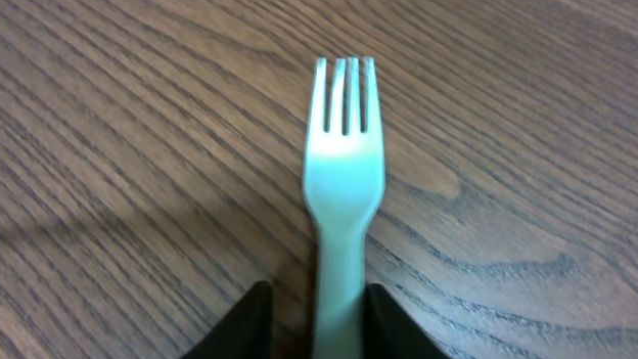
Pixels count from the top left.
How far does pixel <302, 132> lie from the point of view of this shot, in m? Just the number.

0.118

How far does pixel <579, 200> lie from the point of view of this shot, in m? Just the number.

0.108

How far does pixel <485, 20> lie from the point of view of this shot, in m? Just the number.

0.131

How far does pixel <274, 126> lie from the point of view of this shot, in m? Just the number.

0.119

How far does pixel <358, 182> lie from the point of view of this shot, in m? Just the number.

0.108

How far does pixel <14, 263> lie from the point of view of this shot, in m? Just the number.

0.106

